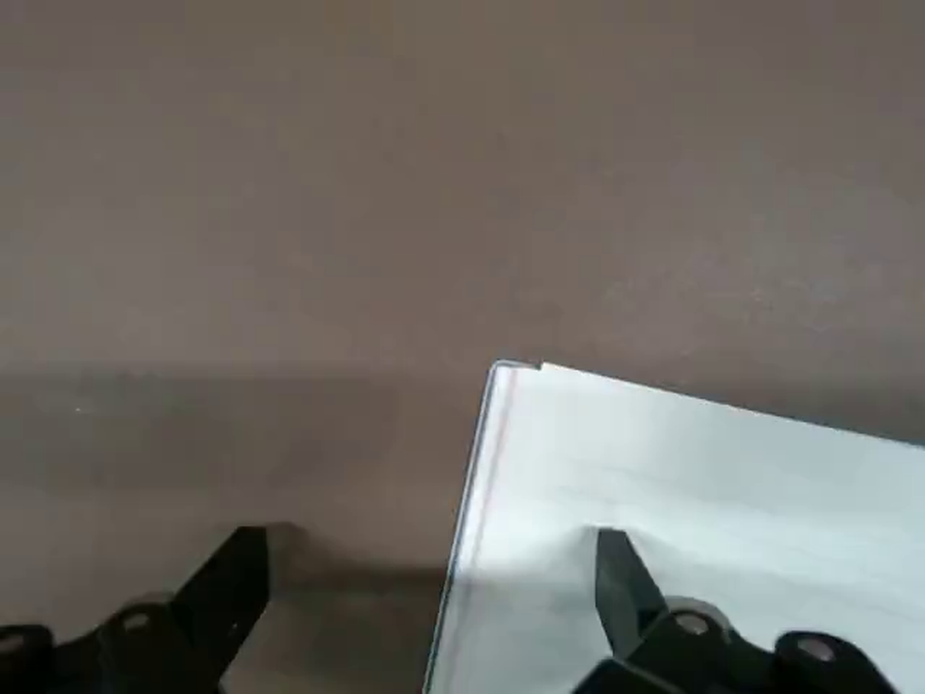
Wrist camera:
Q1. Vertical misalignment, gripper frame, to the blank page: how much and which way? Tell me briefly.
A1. 11 mm up.

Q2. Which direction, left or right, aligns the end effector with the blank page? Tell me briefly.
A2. Right!

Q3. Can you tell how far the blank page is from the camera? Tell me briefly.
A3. I'd say 140 mm.

